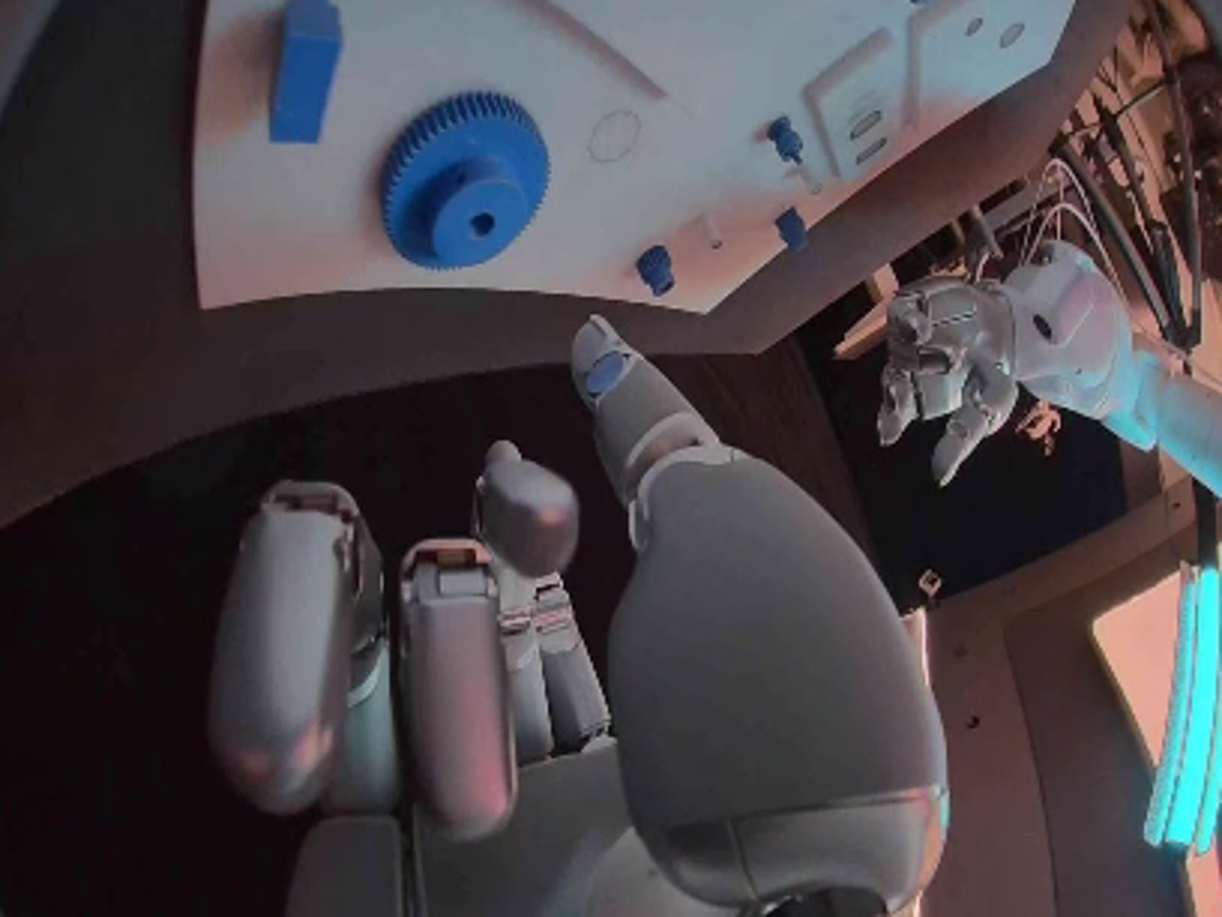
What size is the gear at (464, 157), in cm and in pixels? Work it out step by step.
Real span ≈ 4.7 cm
Edges: (464, 94), (464, 268)
Span in the image = 268 - 94 = 174 px
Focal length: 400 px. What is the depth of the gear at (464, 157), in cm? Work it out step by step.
Depth = focal length * real span / span in the image = 400 * 4.7 / 174 = 10.8 cm
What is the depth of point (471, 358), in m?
0.246
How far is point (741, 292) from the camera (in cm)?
38.4
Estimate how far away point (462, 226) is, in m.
0.112
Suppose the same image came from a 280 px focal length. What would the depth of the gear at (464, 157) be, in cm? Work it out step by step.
Depth = focal length * real span / span in the image = 280 * 4.7 / 174 = 7.6 cm
